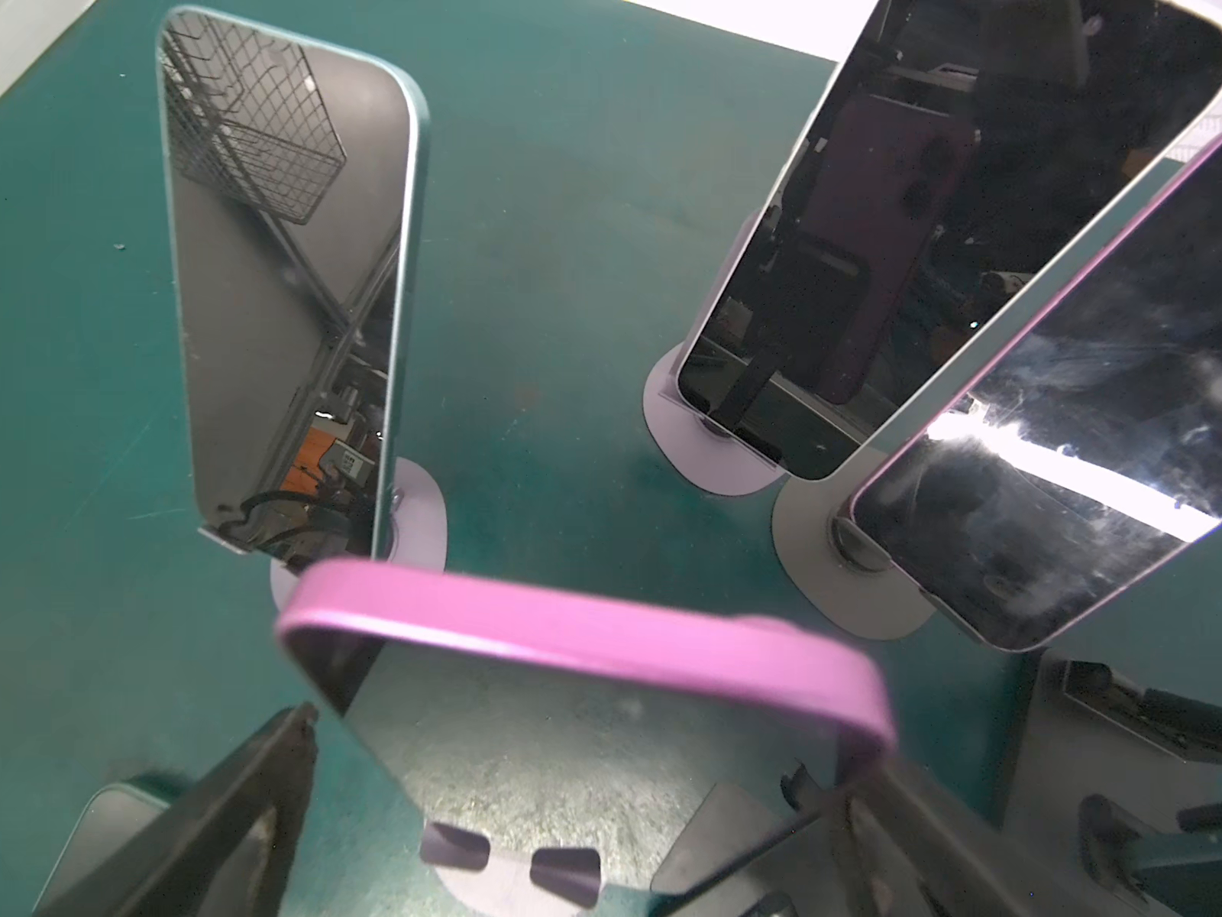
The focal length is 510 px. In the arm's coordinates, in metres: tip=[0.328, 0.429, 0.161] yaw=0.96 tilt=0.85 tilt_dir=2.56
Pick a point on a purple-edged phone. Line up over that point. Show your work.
Purple-edged phone: pixel (583, 627)
Going straight down, the gripper lands at: (574, 693)
Error right in the image ≈ 0.005 m
Error up in the image ≈ 0.015 m
Image right, in the arm's axes = (cos(yaw), sin(yaw)) = (cos(0.96), sin(0.96)) = (0.574, 0.819)
Image up, in the arm's axes = (-sin(yaw), cos(yaw)) = (-0.819, 0.574)
Move = error right × image right + error up × image up = 0.005 × (0.574, 0.819) + 0.015 × (-0.819, 0.574) = (-0.009, 0.013) m
Target = tip + move = (0.328, 0.429) + (-0.009, 0.013) = (0.319, 0.442) m
Length of the move = √((-0.009)² + 0.013²) = 0.016 m
Already lined up (within 0.02 m)? 0.016 < 0.02, so yes
